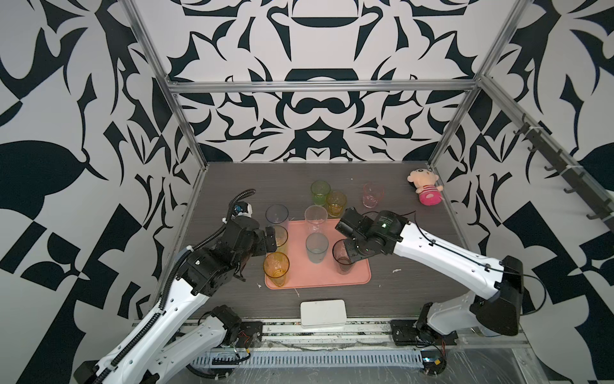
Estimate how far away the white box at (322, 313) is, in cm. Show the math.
Actual size ≈ 14.7 cm
Endpoints: (299, 313), (346, 313)
Size in the image = 346 - 299 = 47 px
Focal length ≈ 240 px
Distance = focal length × actual size / size in the image = 240 × 14.7 / 47 = 75.1 cm
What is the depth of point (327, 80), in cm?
96.5
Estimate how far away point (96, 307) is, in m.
0.640
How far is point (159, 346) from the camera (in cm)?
42.8
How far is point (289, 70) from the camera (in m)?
0.927
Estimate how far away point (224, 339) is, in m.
0.635
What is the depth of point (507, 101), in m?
0.796
